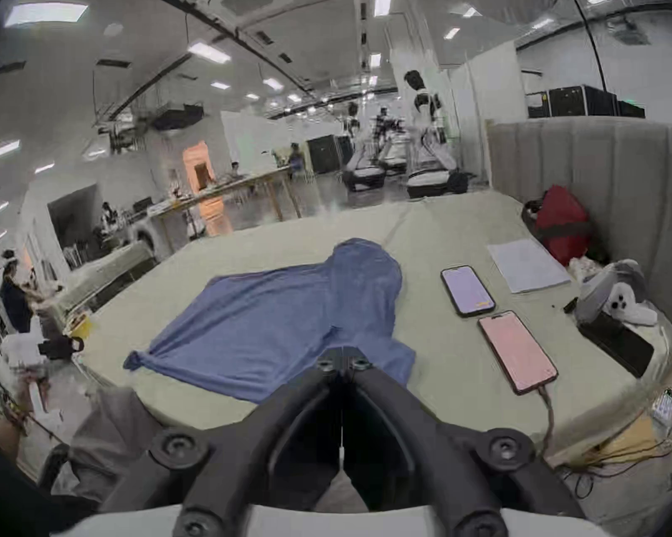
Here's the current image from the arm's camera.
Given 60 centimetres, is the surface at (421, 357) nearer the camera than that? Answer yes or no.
Yes.
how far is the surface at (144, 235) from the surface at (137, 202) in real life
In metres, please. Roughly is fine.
Approx. 5.01 metres.
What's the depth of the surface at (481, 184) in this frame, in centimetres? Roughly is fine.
Approx. 278 centimetres.
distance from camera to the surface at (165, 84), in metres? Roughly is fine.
Approx. 4.71 metres.
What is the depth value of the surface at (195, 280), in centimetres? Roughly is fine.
Approx. 85 centimetres.
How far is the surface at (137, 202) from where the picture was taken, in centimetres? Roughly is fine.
Approx. 543 centimetres.
